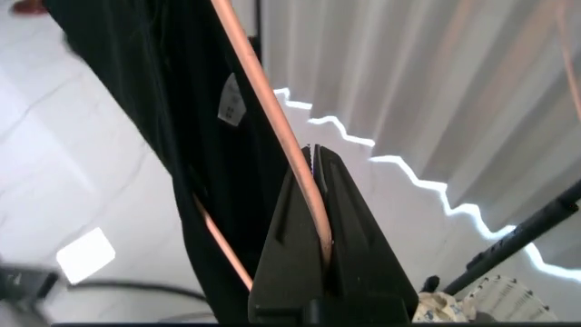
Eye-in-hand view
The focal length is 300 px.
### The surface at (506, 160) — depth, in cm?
approx. 103.6 cm

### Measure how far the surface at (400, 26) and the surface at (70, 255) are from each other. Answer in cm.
approx. 149.5 cm

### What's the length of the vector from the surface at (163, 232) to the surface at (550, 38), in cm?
approx. 141.7 cm

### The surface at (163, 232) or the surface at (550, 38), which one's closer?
the surface at (550, 38)

